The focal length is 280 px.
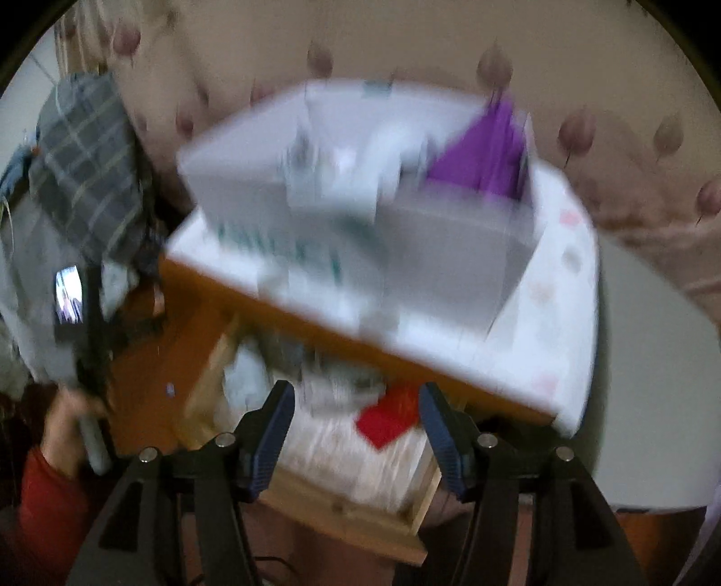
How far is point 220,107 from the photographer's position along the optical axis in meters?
0.438

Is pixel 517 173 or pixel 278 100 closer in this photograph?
pixel 517 173

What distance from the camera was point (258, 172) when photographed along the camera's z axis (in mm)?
154

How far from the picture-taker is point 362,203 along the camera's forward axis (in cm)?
13.9

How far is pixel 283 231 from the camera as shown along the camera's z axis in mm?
198

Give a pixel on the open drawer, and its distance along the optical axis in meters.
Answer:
[342,509], 0.274 meters

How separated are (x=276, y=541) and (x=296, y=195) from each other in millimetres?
742

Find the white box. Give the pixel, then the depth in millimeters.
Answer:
(450, 257), 147 millimeters

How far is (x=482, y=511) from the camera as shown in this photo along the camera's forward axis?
0.160 ft

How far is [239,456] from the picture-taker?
0.070 meters

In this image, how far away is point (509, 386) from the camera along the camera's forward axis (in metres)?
0.188

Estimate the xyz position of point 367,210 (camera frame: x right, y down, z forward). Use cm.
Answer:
(0.6, -5.4, 14.1)

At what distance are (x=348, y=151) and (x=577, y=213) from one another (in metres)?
0.354

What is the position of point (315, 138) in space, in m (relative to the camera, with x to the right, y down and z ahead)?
(-0.061, -0.260, 0.356)

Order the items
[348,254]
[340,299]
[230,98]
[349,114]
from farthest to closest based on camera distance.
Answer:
[230,98], [349,114], [340,299], [348,254]

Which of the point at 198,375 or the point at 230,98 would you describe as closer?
the point at 230,98

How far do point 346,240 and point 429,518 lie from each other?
0.643m

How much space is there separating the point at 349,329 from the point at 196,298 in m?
0.855

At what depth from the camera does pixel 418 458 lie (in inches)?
14.10
